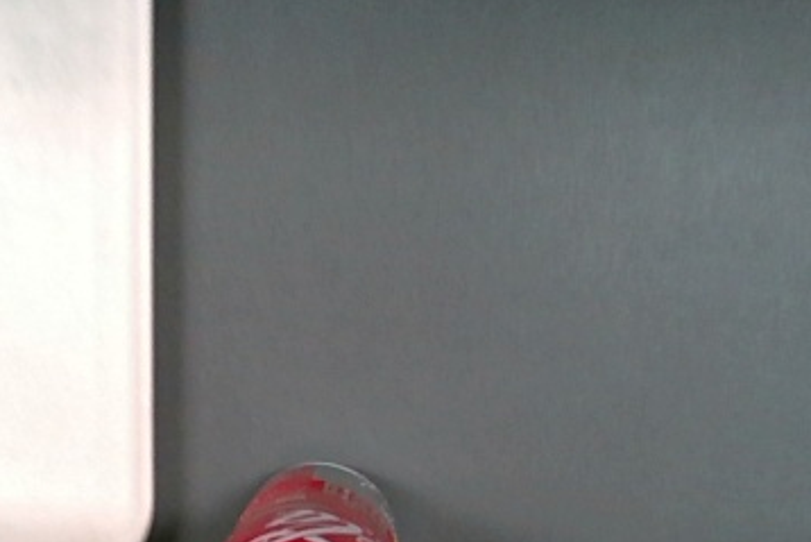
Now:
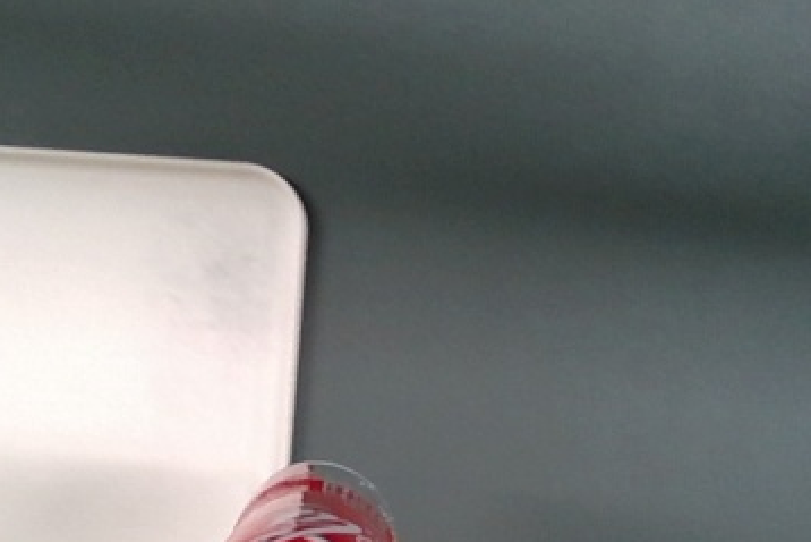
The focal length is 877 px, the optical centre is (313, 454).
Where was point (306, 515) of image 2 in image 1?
moved
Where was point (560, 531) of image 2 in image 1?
[637, 398]
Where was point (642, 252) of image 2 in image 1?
out of view
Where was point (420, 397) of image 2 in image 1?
[376, 179]
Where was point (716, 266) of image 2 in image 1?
out of view
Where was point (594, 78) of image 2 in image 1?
out of view
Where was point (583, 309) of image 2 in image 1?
[647, 2]
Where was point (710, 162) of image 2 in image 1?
out of view
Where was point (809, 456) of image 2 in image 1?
out of view
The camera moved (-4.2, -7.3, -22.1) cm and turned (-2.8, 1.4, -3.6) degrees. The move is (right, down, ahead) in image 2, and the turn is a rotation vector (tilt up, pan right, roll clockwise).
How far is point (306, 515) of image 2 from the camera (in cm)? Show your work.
Match in image 1: it moved, so can't triangulate
Depth by eye ≈ 20.5 cm
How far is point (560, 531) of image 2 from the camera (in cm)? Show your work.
Match in image 1: (637, 398)
Lens distortion: small
Corrected for the turn = (637, 398) rotated by (2.8, -1.4, 3.6) degrees = (618, 375)
Parallax in y = 375 - 531 = -156 px
Pixels from centre = 375 - 454 = -79 px
Depth = (focal length · move down - pixels from centre · move ahead) / parallax = (877 · (-7.3) - (-79) · (-22.1)) / (-156) = (-6402.1 - 1745.9) / (-156) = -8148 / (-156) = 52.2 cm
